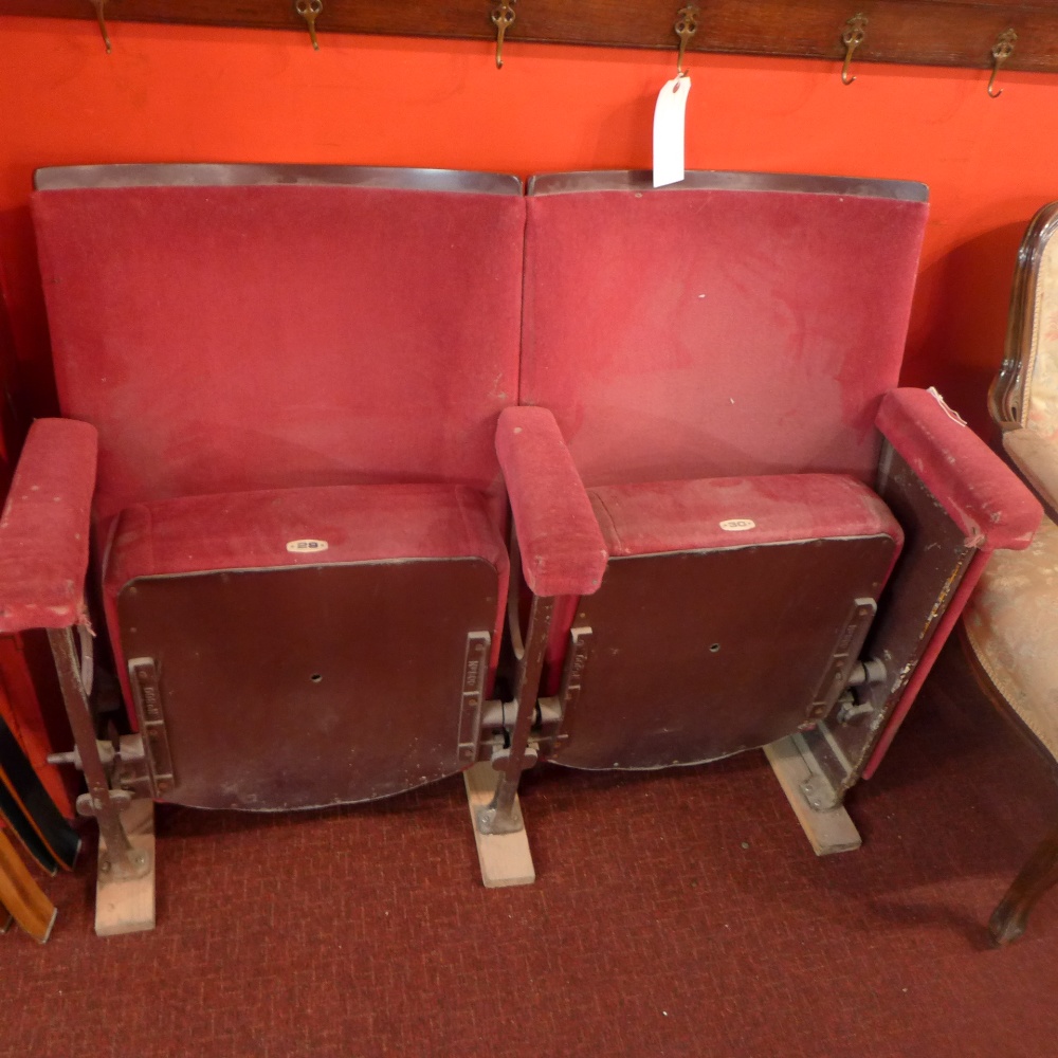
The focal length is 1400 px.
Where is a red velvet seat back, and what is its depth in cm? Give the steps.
Location: (283, 323)
Edge pixels: (50, 318), (515, 331)
Apparent size = √((515 - 50)² + (331 - 318)²) = 465 px
Physical size ≈ 50.4 cm
Distance = focal length × physical size / apparent size = 1400 × 50.4 / 465 = 151.7 cm
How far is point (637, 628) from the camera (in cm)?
155.0
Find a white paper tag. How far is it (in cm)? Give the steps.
Location: (670, 131)
Edge pixels: (662, 186), (675, 77)
Apparent size = √((675 - 662)² + (186 - 77)²) = 110 px
Physical size ≈ 12.1 cm
Distance = focal length × physical size / apparent size = 1400 × 12.1 / 110 = 154.0 cm
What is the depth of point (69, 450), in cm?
143.1
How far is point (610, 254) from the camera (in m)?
1.562
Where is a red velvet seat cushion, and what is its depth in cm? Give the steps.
Location: (304, 520)
Edge pixels: (110, 545), (497, 523)
Apparent size = √((497 - 110)² + (545 - 523)²) = 388 px
Physical size ≈ 40.6 cm
Distance = focal length × physical size / apparent size = 1400 × 40.6 / 388 = 146.5 cm
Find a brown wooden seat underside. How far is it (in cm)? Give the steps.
Location: (309, 678)
Edge pixels: (141, 710), (487, 659)
Apparent size = √((487 - 141)² + (710 - 659)²) = 350 px
Physical size ≈ 37.5 cm
Distance = focal length × physical size / apparent size = 1400 × 37.5 / 350 = 150.0 cm
